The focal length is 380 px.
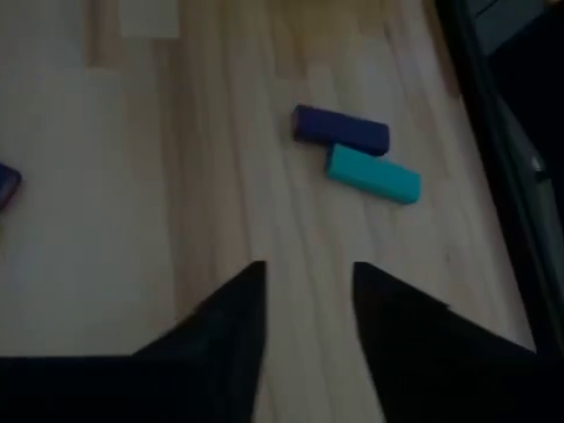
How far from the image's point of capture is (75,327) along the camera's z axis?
0.208 metres

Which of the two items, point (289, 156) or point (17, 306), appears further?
point (289, 156)

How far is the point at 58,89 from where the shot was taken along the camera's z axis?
23.9 centimetres

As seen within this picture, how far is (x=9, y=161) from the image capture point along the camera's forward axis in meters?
0.219

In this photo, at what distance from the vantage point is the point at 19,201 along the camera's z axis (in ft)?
0.707

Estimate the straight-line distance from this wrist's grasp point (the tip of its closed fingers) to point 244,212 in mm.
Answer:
154

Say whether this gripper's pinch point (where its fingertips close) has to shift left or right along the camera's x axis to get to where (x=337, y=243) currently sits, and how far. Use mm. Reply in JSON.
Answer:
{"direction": "right", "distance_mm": 31}

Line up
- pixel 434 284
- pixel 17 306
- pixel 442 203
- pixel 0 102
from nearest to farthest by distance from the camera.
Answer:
pixel 17 306, pixel 0 102, pixel 434 284, pixel 442 203

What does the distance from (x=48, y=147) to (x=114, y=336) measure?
12.1 cm

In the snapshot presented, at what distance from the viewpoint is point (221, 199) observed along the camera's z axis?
25.5 cm

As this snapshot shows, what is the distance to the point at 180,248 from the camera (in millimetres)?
238

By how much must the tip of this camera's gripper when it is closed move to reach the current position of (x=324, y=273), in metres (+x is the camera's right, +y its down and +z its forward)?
(0.021, 0.023, 0.155)

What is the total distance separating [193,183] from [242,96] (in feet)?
0.257

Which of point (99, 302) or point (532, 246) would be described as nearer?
point (99, 302)

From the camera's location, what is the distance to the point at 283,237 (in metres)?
0.262

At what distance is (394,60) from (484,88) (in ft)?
0.285

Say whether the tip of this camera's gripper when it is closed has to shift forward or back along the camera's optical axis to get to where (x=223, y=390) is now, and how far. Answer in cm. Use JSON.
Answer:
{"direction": "back", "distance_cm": 5.3}

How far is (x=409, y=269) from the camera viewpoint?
0.945 ft

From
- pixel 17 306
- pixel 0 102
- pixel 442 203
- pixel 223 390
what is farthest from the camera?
pixel 442 203

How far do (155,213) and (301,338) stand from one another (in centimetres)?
12.4

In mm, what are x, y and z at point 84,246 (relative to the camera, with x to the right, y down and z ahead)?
(-116, 20, 220)

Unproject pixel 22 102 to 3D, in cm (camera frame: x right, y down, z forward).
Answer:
(-16.0, -6.7, 23.0)

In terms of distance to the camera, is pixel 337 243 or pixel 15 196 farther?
pixel 337 243

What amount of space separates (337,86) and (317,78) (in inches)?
0.71

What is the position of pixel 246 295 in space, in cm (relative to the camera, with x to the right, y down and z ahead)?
(-0.8, 1.8, 8.1)

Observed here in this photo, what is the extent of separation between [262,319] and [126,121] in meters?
0.199

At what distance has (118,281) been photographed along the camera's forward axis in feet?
0.725
